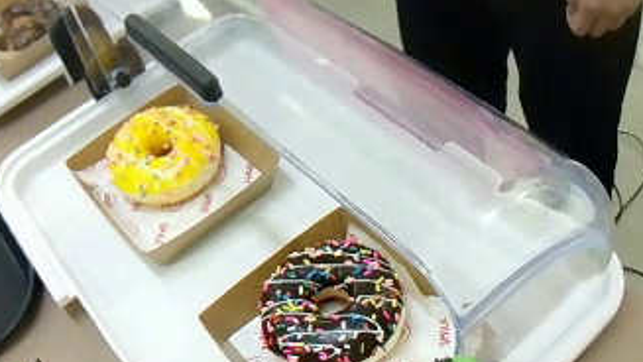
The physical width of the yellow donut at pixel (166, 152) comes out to 4 inches.
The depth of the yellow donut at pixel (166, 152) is 23 inches.
